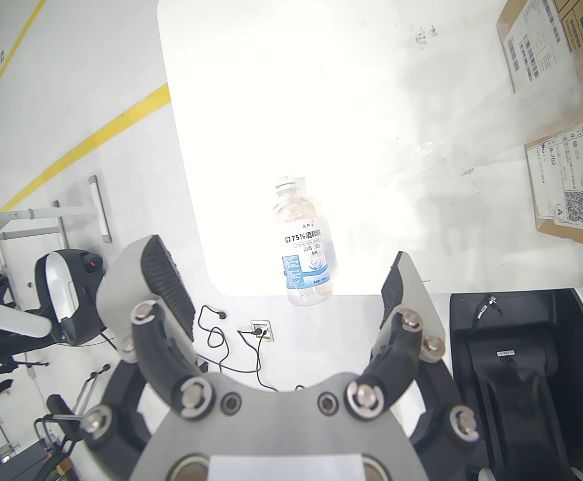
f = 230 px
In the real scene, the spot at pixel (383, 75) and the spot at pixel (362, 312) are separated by 867 millimetres, point to point.
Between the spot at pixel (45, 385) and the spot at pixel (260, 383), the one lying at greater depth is the spot at pixel (45, 385).
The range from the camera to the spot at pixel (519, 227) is 255 millimetres.
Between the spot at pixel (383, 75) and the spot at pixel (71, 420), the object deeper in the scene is the spot at pixel (71, 420).
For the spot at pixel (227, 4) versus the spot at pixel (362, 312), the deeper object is the spot at pixel (362, 312).
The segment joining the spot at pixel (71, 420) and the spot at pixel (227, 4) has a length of 2586 millimetres.
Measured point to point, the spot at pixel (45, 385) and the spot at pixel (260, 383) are 3662 millimetres apart.
